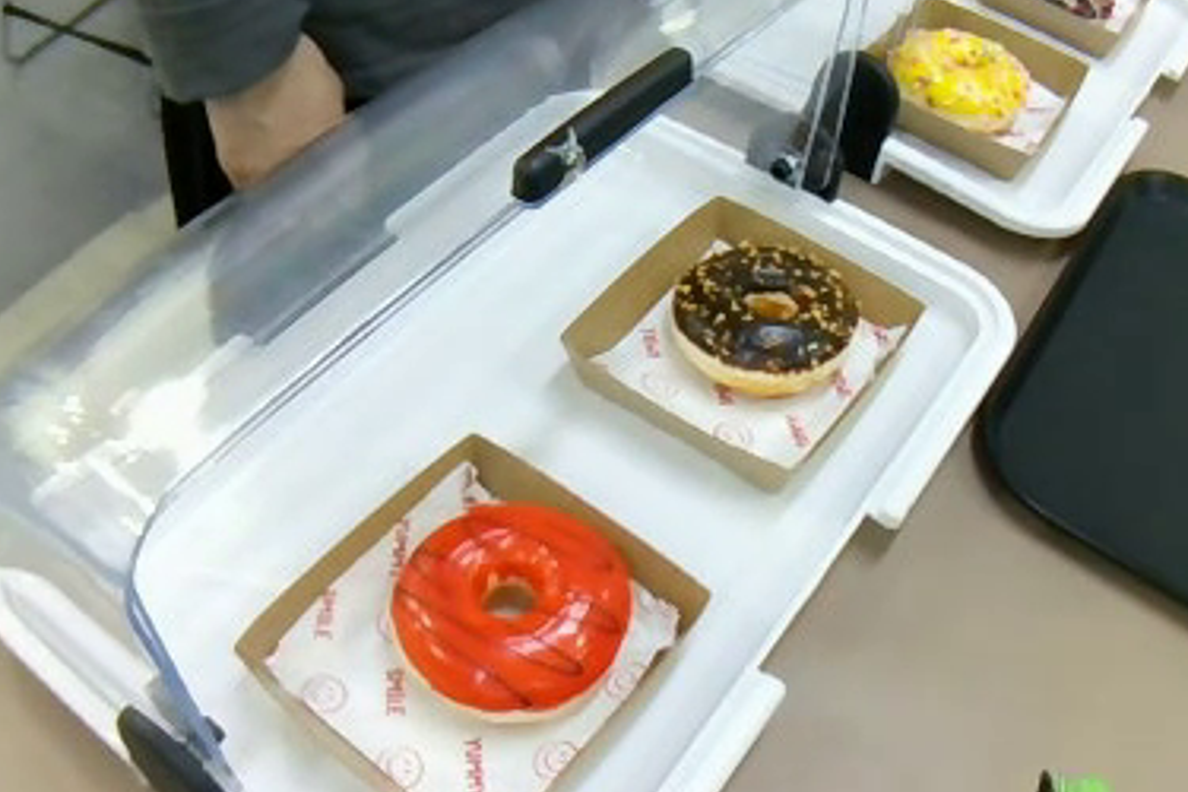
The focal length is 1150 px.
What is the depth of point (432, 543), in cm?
44.8
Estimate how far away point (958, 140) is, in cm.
68.5
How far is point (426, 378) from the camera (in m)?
0.54
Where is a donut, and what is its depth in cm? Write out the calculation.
Pixel: (514, 590)
Opposite edges: (413, 554), (610, 664)
Span in pixels = sqrt((610 - 413)**2 + (664 - 554)**2) = 226 px
Real span ~ 8.8 cm
Distance from the camera = focal length * real span / span in pixels = 1150 * 8.8 / 226 = 44.8 cm
